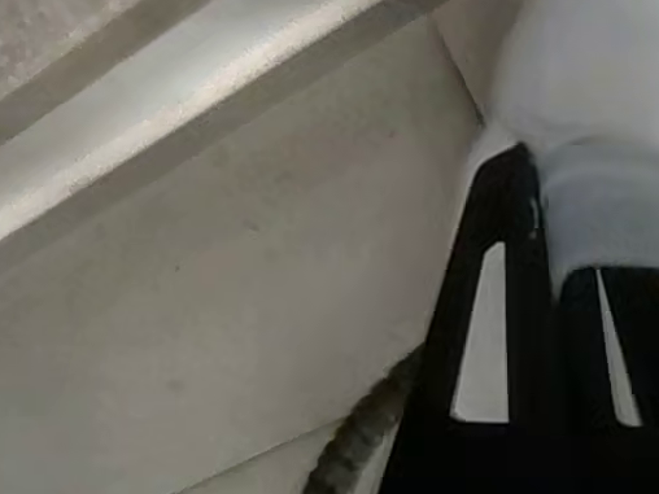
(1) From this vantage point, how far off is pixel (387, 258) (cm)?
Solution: Estimated at 63.8 cm.
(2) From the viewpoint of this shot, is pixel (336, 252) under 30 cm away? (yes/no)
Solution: No.
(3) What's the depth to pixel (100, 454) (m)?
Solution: Estimated at 0.793 m.
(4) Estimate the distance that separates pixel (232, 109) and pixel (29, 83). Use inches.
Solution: I get 9.3 in.
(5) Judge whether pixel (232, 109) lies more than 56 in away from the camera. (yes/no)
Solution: No.
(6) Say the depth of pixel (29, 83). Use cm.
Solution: The depth is 41.2 cm.
